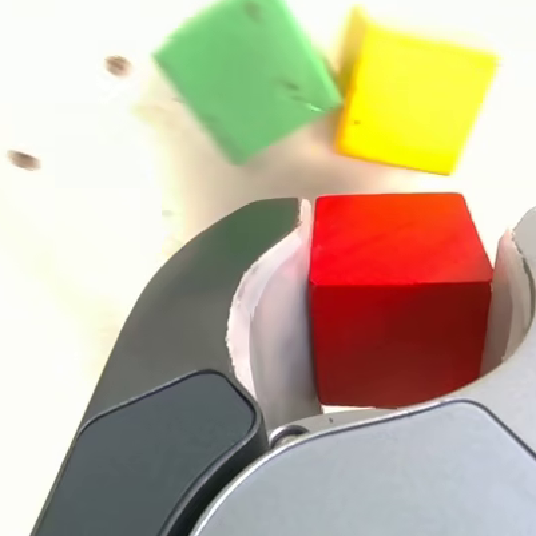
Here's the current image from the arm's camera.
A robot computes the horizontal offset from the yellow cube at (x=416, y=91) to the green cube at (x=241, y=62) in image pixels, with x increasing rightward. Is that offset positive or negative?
negative
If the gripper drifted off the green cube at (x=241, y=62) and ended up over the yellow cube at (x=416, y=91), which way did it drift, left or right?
right
